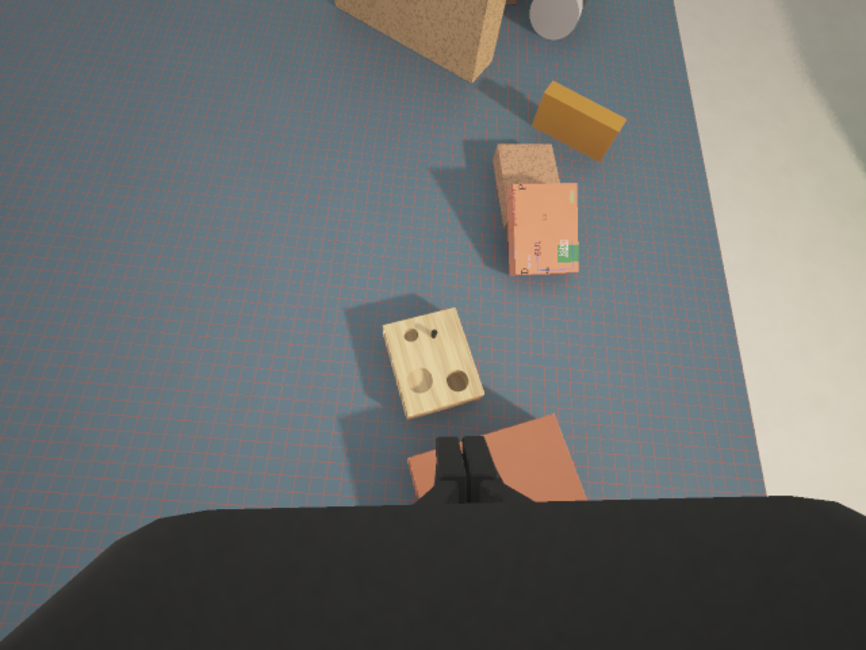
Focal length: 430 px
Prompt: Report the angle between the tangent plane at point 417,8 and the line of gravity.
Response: 0°.

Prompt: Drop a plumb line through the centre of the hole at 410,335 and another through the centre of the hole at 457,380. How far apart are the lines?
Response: 53mm.

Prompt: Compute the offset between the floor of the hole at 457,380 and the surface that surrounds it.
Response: 21mm.

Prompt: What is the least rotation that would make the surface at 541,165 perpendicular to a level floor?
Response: 90°.

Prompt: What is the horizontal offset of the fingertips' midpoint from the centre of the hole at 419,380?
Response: 70mm.

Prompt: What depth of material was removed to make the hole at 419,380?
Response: 5mm.

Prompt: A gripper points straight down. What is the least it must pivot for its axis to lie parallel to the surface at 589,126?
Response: 1°.

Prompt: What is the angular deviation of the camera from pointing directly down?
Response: 21°.

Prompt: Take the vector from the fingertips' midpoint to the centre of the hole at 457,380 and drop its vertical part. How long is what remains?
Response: 76mm.

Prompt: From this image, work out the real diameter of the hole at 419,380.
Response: 21mm.

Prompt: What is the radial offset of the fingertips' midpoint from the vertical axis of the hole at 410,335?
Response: 108mm.

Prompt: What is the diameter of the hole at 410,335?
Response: 12mm.

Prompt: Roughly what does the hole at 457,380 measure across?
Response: 18mm.

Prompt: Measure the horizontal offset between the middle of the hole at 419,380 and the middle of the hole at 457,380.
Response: 30mm.

